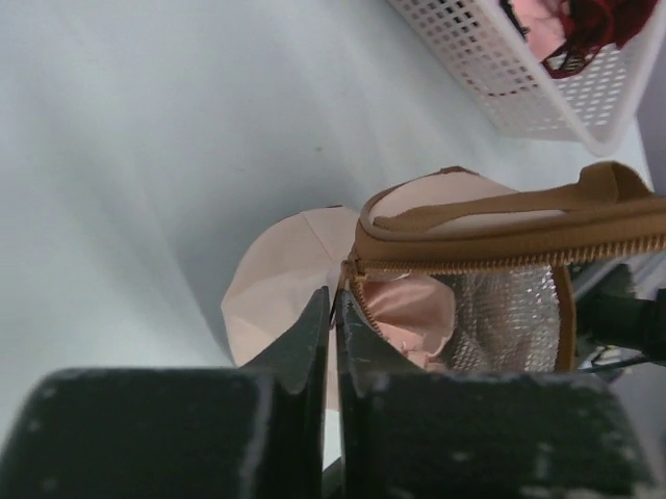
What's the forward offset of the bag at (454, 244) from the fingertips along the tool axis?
1.2 centimetres

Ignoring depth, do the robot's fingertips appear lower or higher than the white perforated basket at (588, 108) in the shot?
Lower

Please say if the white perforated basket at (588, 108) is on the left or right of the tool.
Right

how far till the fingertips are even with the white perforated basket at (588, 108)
29.0 centimetres

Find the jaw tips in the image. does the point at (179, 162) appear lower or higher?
Higher

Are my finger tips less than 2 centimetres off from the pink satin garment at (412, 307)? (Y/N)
N

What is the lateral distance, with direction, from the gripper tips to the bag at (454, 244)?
4.4 centimetres right

